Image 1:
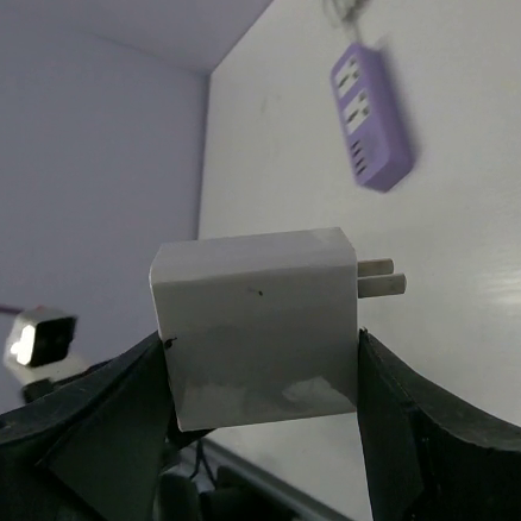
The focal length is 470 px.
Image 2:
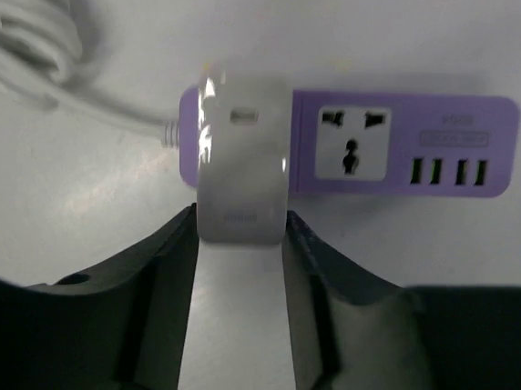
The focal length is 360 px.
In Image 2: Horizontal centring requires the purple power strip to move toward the left.
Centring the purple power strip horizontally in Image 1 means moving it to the left.
